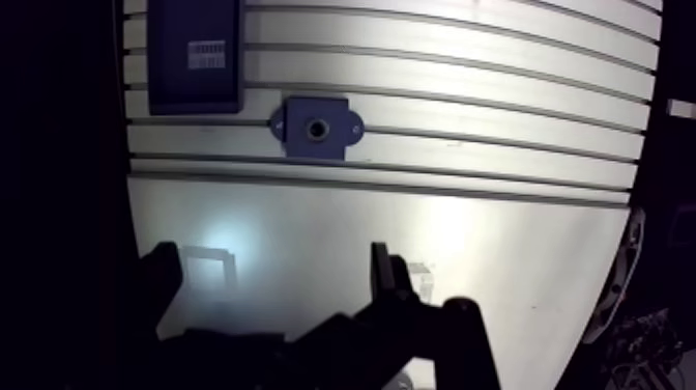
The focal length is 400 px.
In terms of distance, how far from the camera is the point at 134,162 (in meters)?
0.521

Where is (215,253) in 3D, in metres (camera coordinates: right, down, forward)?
(-0.189, 0.071, 0.564)

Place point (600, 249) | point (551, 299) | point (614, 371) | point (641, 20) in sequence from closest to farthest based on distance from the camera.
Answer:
1. point (641, 20)
2. point (600, 249)
3. point (551, 299)
4. point (614, 371)

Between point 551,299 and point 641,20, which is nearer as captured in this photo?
point 641,20

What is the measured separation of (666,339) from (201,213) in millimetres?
2501

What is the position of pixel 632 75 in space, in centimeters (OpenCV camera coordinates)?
(43.9, -19.9, 46.3)

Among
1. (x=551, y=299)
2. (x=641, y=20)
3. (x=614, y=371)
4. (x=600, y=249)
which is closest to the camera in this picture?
(x=641, y=20)

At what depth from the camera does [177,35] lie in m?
0.447

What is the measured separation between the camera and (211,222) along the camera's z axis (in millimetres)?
544

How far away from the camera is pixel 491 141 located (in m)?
0.514

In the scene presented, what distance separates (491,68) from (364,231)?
28.3cm

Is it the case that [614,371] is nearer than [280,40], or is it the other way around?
[280,40]

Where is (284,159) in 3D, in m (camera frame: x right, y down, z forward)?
(-0.080, -0.062, 0.525)

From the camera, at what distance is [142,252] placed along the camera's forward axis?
0.563m

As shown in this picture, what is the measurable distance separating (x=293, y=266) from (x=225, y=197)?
14.0 centimetres

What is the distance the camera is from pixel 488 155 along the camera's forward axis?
0.518 meters

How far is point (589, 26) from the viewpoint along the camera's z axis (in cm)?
44.0

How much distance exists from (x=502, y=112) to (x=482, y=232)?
174 millimetres

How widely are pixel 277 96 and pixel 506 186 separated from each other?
0.341 metres

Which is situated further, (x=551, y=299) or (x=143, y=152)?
(x=551, y=299)

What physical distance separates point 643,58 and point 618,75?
62mm

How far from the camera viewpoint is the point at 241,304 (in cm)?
60.0

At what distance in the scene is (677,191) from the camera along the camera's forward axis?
5.002 ft
